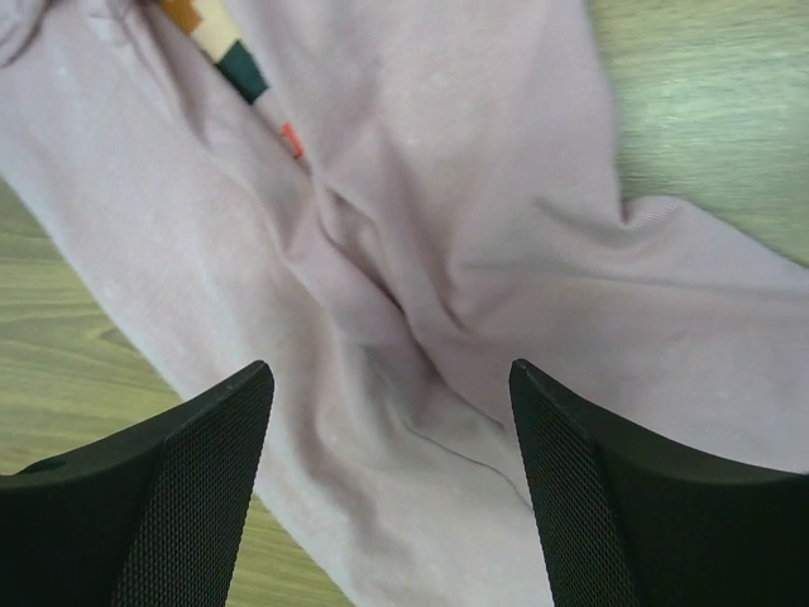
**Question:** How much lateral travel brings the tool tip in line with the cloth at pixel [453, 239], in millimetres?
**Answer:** right by 22

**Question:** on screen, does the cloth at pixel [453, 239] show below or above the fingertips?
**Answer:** above

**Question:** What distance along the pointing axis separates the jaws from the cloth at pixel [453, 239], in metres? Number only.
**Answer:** 0.049

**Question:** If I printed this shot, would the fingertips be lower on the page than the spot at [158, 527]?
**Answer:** no

